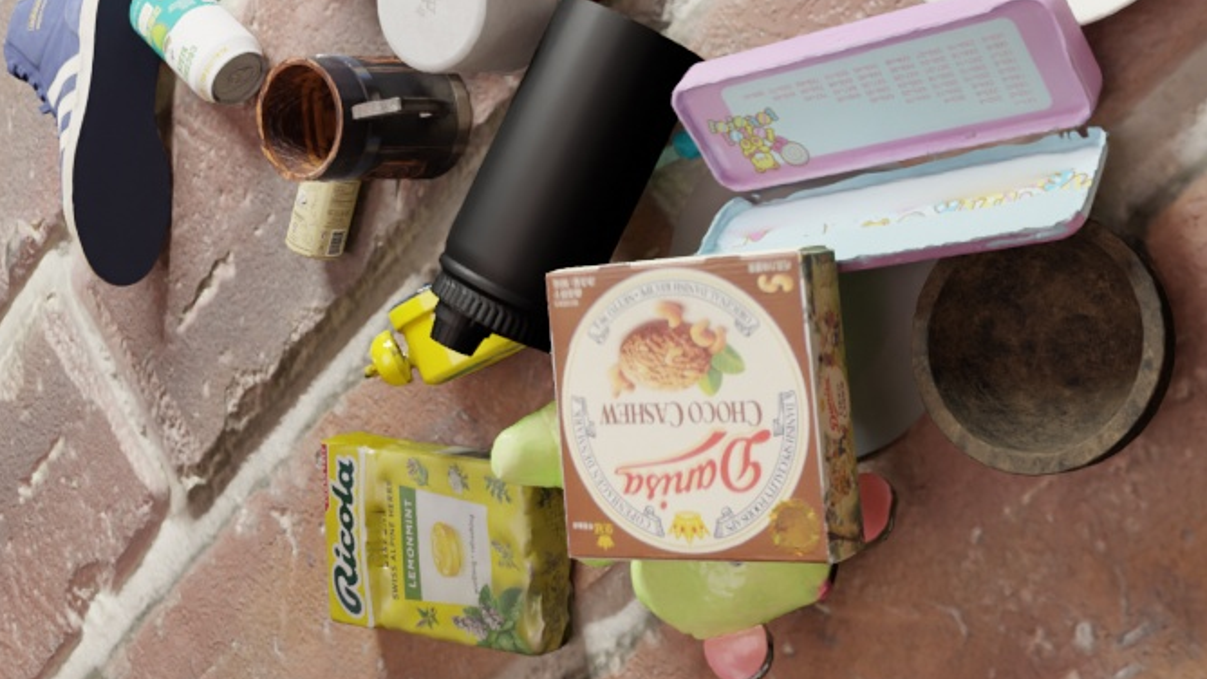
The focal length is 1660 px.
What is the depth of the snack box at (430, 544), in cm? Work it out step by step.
Edge pixels: (325, 544), (566, 544)
Physical size ≈ 14.9 cm
Apparent size = 566 − 325 = 241 px
Distance = focal length × physical size / apparent size = 1660 × 14.9 / 241 = 102.6 cm
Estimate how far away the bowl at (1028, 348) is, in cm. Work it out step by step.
Edge pixels: (913, 348), (1174, 348)
Physical size ≈ 12.1 cm
Apparent size = 1174 − 913 = 261 px
Distance = focal length × physical size / apparent size = 1660 × 12.1 / 261 = 77.0 cm
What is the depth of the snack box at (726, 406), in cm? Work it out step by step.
Edge pixels: (555, 402), (851, 402)
Physical size ≈ 14.3 cm
Apparent size = 851 − 555 = 296 px
Distance = focal length × physical size / apparent size = 1660 × 14.3 / 296 = 80.2 cm
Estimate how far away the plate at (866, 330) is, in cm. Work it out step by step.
Edge pixels: (729, 199), (910, 430)
Physical size ≈ 15.6 cm
Apparent size = √((910 − 729)² + (430 − 199)²) = 293 px
Distance = focal length × physical size / apparent size = 1660 × 15.6 / 293 = 88.4 cm
